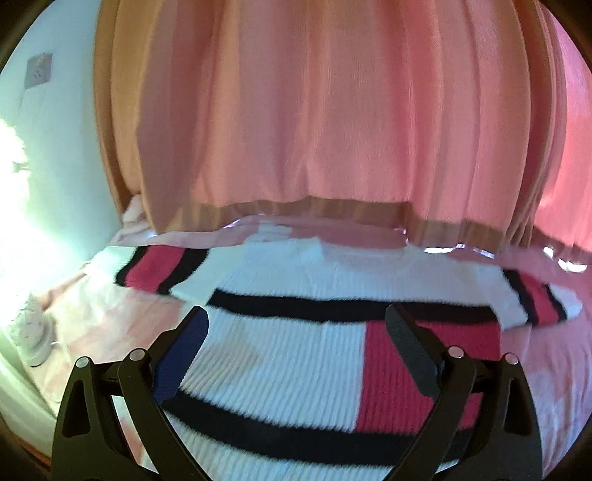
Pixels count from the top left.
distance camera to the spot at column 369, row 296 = 33.0cm
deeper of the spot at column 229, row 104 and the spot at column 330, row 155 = the spot at column 330, row 155
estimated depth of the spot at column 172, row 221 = 48.9cm
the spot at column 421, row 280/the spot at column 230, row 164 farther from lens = the spot at column 230, row 164
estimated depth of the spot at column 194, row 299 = 33.0cm
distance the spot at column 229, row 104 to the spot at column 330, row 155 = 21.4cm
